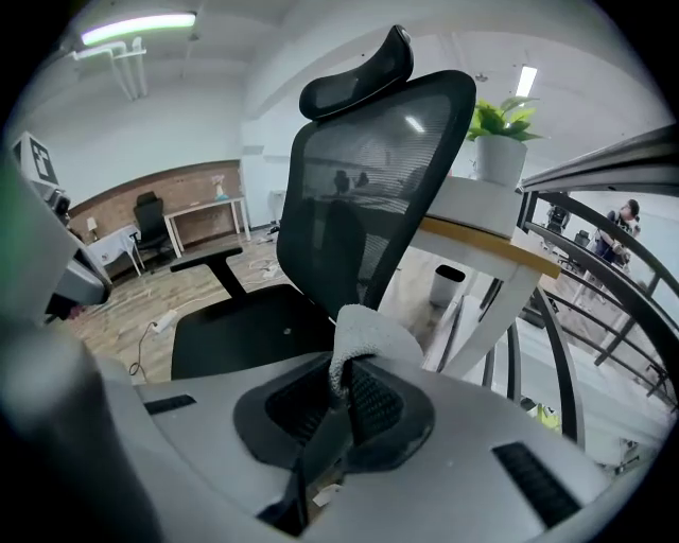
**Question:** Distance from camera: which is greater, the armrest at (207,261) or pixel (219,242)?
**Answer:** Pixel (219,242)

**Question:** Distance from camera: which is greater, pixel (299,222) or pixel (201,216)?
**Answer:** Pixel (201,216)

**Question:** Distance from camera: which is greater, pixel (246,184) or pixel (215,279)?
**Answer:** Pixel (246,184)

